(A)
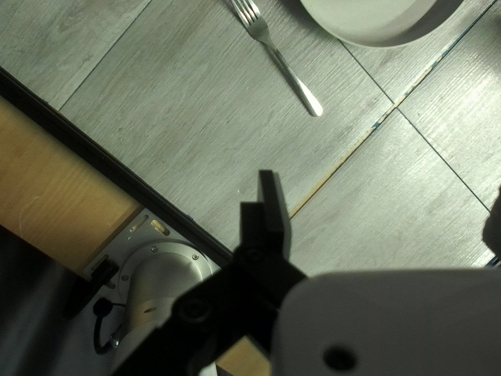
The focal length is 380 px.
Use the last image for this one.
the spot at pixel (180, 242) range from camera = 0.49 metres
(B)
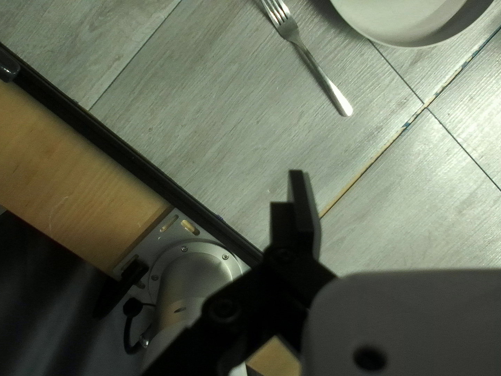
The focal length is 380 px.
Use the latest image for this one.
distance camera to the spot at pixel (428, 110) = 0.49 metres
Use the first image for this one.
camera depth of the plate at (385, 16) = 0.47 metres
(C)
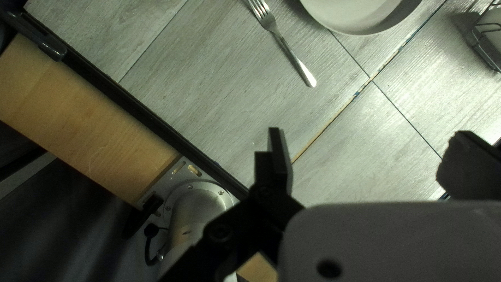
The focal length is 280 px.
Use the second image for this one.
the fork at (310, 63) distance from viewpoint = 0.46 metres
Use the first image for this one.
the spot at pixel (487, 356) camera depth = 0.07 metres
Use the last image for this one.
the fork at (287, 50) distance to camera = 0.46 metres
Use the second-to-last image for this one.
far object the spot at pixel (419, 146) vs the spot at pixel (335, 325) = the spot at pixel (419, 146)
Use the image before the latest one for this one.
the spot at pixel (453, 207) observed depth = 0.54 metres
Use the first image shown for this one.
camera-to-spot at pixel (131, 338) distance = 0.35 metres
